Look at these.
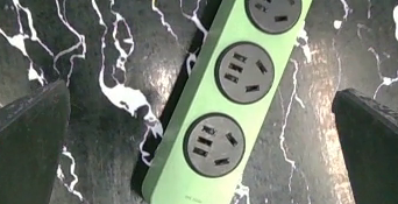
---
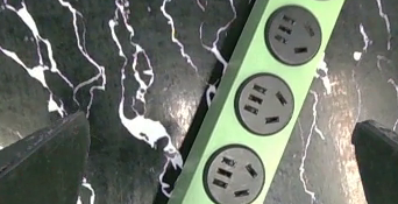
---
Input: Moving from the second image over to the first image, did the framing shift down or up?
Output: Down.
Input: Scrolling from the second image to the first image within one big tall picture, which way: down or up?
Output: Down.
